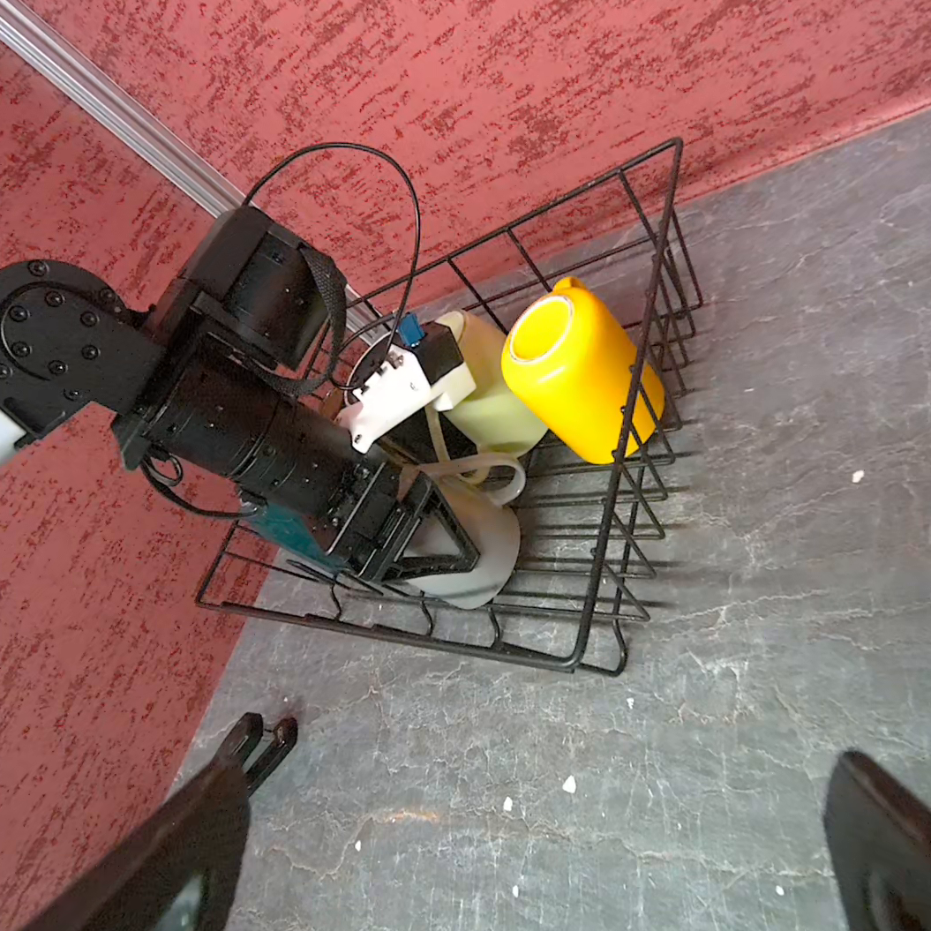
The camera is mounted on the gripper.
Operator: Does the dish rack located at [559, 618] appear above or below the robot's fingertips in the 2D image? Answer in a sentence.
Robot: In the 2D image, the dish rack located at [559, 618] is above the robot's fingertips.
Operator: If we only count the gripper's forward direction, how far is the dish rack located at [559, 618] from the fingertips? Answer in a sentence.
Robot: Projected onto the approach axis, the distance from the fingertips to the dish rack located at [559, 618] comes to 273 mm.
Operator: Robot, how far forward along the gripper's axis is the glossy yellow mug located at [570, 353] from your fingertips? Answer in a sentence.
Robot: Ignoring sideways offset, the glossy yellow mug located at [570, 353] is ahead of the fingertips along the tool axis by 291 mm.
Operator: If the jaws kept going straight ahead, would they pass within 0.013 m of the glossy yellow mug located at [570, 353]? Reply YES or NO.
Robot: NO
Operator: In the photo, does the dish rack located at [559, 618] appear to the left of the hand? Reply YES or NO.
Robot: NO
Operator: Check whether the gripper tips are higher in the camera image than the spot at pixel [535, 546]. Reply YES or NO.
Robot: NO.
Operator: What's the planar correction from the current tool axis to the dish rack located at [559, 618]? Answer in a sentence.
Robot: To center the dish rack located at [559, 618] on the tool axis, the gripper moves 20 mm right and 202 mm down.
